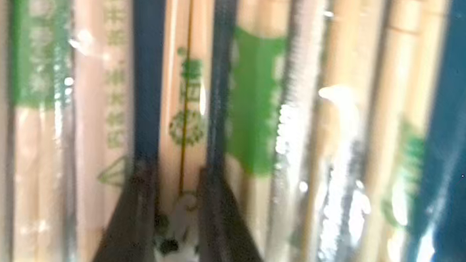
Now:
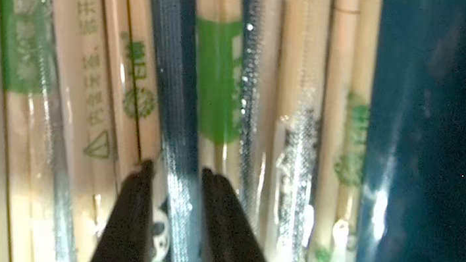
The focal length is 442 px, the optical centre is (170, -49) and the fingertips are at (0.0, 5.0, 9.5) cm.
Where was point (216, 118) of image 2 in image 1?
[247, 145]
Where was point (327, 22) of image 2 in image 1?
[379, 42]
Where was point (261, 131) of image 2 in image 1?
[299, 165]
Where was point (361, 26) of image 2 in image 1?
[419, 48]
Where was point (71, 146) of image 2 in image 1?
[83, 171]
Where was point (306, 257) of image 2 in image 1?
out of view
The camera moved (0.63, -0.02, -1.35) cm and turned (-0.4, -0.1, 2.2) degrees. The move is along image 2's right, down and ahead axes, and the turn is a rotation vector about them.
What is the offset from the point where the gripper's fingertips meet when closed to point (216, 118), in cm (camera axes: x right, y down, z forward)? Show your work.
In image 1: (247, 145)
Lens distortion: small
With the camera's turn undone = (247, 145) rotated by (0.4, 0.1, -2.2) degrees = (255, 138)
Parallax in x = 255 − 216 = 39 px
Pixels from centre = 255 − 170 = 85 px
Depth = (focal length × move right − pixels from centre × move ahead) ÷ parallax = (442 × 0.63 − 85 × (-1.35)) ÷ 39 = (278.46 − (-114.75)) ÷ 39 = 393.21 ÷ 39 = 10.1 cm
Right of the camera ≈ 1.1 cm
Down from the camera ≈ 3.6 cm
Offset = (right, down, depth) − fingertips = (1.1, 3.6, 10.1) − (0.0, 5.0, 9.5) = (1.1, -1.4, 0.6) cm
Would the fingertips close on that exact spot? maybe
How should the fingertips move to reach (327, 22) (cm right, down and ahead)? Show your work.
In image 1: (379, 42)
Lens distortion: small
With the camera's turn undone = (379, 42) rotated by (0.4, 0.1, -2.2) degrees = (383, 31)
Parallax in x = 383 − 327 = 56 px
Pixels from centre = 383 − 170 = 213 px
Depth = (focal length × move right − pixels from centre × move ahead) ÷ parallax = (442 × 0.63 − 213 × (-1.35)) ÷ 56 = (278.46 − (-287.55)) ÷ 56 = 566.01 ÷ 56 = 10.1 cm
Right of the camera = (x − centre x) × depth ÷ focal length = (327 − 170) × 10.1 ÷ 442 = 3.6 cm
Down from the camera = (y − centre y) × depth ÷ focal length = (22 − (-49)) × 10.1 ÷ 442 = 1.6 cm
Offset = (right, down, depth) − fingertips = (3.6, 1.6, 10.1) − (0.0, 5.0, 9.5) = (3.6, -3.4, 0.6) cm
Would the fingertips close on that exact spot? no
